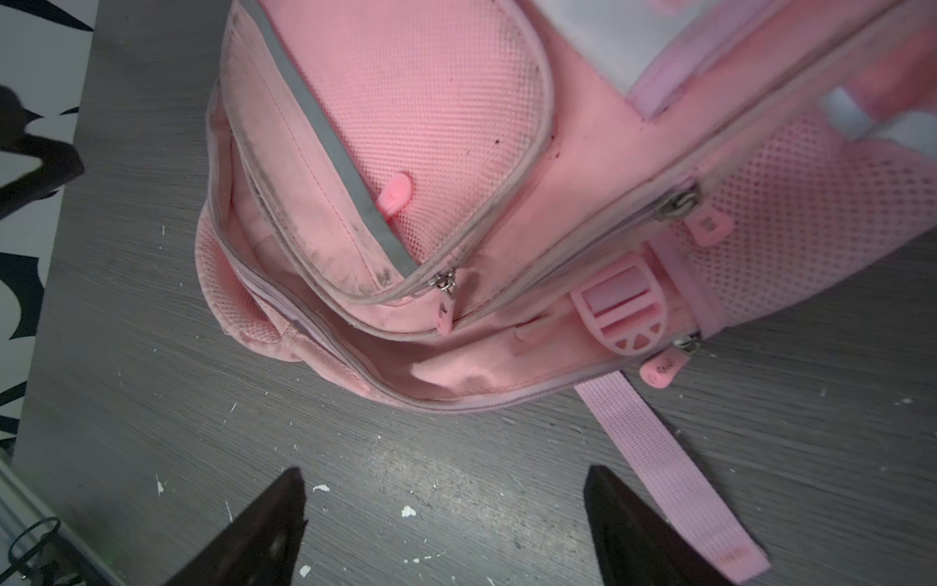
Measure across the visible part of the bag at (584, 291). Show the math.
Physical size ≈ 32.6 cm
Edges: (203, 291), (819, 291)
Size in pixels = 819 - 203 = 616 px
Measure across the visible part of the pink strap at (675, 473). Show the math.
Physical size ≈ 2.6 cm
Edges: (650, 494), (692, 461)
Size in pixels = √((692 - 650)² + (494 - 461)²) = 53 px
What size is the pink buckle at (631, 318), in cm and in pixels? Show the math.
Physical size ≈ 3.8 cm
Edges: (601, 271), (650, 348)
Size in pixels = √((650 - 601)² + (348 - 271)²) = 91 px
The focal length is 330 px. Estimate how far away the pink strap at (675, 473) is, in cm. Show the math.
Distance = focal length · physical size / size in pixels = 330 · 2.6 / 53 = 16.2 cm
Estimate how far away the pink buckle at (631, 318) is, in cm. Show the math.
Distance = focal length · physical size / size in pixels = 330 · 3.8 / 91 = 13.8 cm
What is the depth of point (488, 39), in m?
0.123
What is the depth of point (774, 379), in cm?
15.7
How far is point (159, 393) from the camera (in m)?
0.335
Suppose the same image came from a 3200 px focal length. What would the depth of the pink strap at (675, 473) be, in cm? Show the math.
Distance = focal length · physical size / size in pixels = 3200 · 2.6 / 53 = 157.0 cm
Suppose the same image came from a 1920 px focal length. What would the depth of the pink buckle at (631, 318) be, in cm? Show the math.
Distance = focal length · physical size / size in pixels = 1920 · 3.8 / 91 = 80.2 cm
